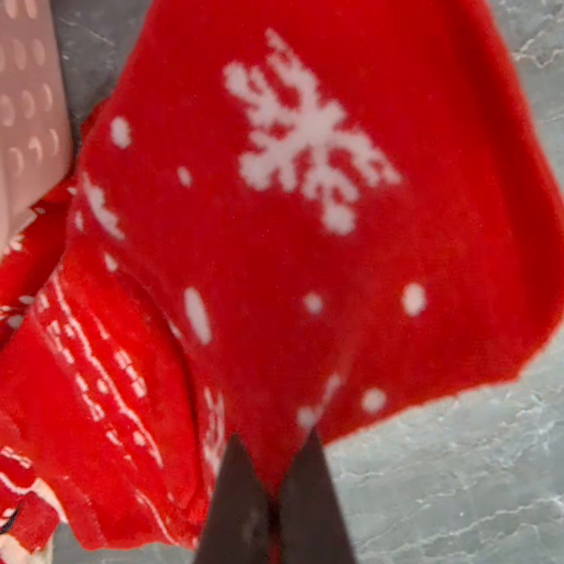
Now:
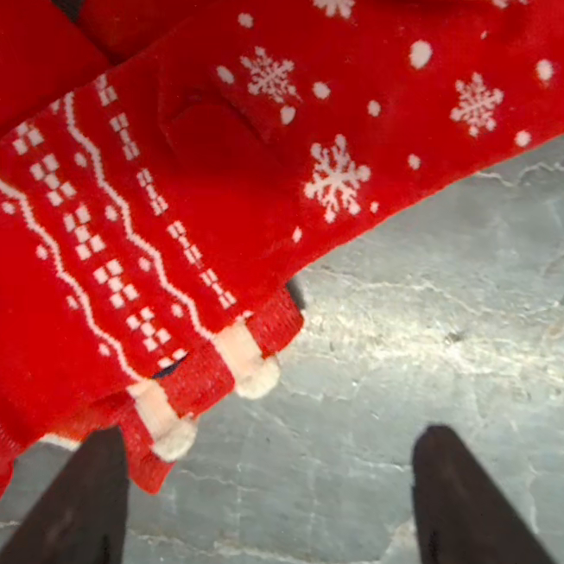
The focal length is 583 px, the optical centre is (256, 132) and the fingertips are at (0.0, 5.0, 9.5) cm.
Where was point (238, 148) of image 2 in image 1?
out of view
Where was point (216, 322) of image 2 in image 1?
[27, 479]
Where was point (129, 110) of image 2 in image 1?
out of view
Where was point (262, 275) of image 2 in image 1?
[49, 434]
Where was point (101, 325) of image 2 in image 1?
out of view
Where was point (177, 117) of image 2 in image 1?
out of view
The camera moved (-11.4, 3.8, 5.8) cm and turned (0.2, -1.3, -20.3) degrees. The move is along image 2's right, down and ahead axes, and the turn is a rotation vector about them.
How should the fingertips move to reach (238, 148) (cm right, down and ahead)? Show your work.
Same point in image 1: out of view, so can't triangulate
Estimated depth ≈ 16.5 cm
Right of the camera = (x - centre x) * depth / focal length = (238 - 256) * 16.5 / 583 = -0.5 cm
Down from the camera = (y - centre y) * depth / focal length = (148 - 132) * 16.5 / 583 = 0.5 cm
Offset = (right, down, depth) - fingertips = (-0.5, 0.5, 16.5) - (0.0, 5.0, 9.5) = (-0.5, -4.5, 7.0) cm
Between the fingers? no
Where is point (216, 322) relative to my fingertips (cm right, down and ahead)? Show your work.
Same point in image 1: (27, 479)
Lens distortion: small
Corrected for the turn = (27, 479) rotated by (-0.2, 1.3, 20.3) degrees = (-64, 380)
Shift in x = -64 - 216 = -280 px
Pixels from centre = -64 - 256 = -320 px
Depth = (focal length * move right - pixels from centre * move ahead) / shift = (583 * (-11.4) - (-320) * 5.8) / (-280) = (-6646.2 - (-1856)) / (-280) = -4790.2 / (-280) = 17.1 cm
Right of the camera ≈ -1.2 cm
Down from the camera ≈ 5.2 cm
Offset = (right, down, depth) - fingertips = (-1.2, 5.2, 17.1) - (0.0, 5.0, 9.5) = (-1.2, 0.2, 7.6) cm
Between the fingers? no
